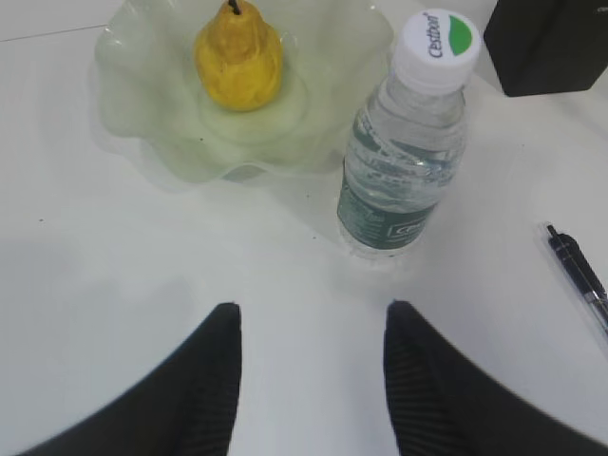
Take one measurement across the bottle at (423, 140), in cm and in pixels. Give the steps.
True size ~ 5.4 cm
Edges: (357, 114), (460, 155)
Size in the image = sqrt((460 - 357)**2 + (155 - 114)**2) = 111 px
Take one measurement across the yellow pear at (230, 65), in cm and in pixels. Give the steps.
True size ~ 6.6 cm
Edges: (205, 87), (274, 30)
Size in the image = sqrt((274 - 205)**2 + (87 - 30)**2) = 89 px
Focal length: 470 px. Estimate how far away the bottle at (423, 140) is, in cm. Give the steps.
Distance from the camera = focal length * true size / size in the image = 470 * 5.4 / 111 = 22.9 cm
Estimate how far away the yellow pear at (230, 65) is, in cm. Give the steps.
Distance from the camera = focal length * true size / size in the image = 470 * 6.6 / 89 = 34.9 cm
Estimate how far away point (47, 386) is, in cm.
29.4
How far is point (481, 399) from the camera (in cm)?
7.5
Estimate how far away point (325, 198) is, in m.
0.349
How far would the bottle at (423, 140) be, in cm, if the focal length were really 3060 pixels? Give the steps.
Distance from the camera = focal length * true size / size in the image = 3060 * 5.4 / 111 = 148.9 cm
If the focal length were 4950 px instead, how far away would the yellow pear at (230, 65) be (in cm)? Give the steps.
Distance from the camera = focal length * true size / size in the image = 4950 * 6.6 / 89 = 367.1 cm
